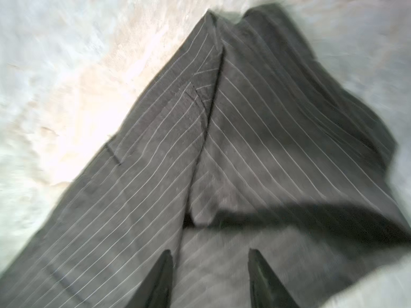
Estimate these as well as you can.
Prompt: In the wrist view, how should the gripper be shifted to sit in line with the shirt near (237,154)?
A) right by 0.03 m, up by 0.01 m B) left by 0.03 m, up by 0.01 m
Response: A

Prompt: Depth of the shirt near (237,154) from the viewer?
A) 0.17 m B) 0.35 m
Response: A

